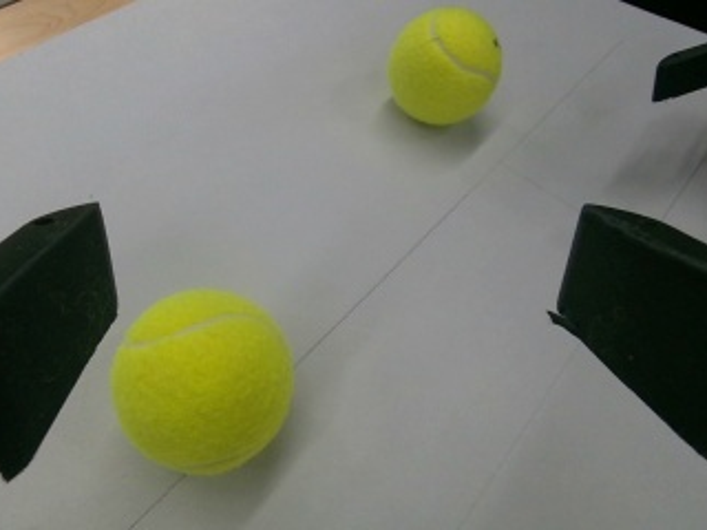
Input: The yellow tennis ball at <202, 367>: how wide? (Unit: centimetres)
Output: 6.2 cm.
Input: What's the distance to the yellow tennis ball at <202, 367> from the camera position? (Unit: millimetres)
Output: 152 mm.
